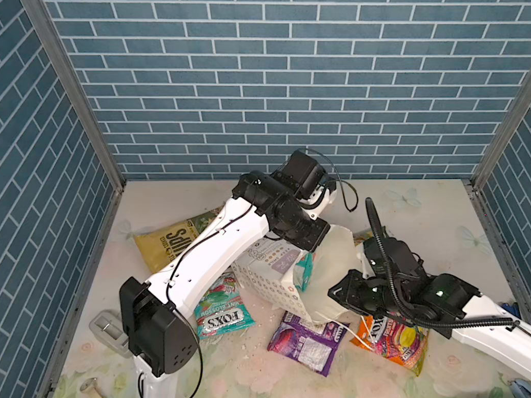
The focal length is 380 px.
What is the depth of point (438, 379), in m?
0.849
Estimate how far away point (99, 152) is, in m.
1.153
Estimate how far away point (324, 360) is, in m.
0.845
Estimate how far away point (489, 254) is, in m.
1.073
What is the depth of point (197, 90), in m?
1.021
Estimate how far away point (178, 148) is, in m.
1.179
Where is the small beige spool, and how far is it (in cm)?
(88, 385), 81.5 cm
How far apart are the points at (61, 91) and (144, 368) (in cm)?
78.5
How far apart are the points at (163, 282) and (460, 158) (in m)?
1.053
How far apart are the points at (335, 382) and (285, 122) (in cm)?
70.3
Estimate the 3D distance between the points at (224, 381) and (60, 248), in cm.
53.2
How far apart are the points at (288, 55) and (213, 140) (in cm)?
35.2
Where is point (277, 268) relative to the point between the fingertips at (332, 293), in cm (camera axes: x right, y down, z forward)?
-11.4, -4.6, 3.3
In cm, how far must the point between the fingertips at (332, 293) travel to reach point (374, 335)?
19.1
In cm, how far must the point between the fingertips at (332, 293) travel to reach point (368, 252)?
19.5
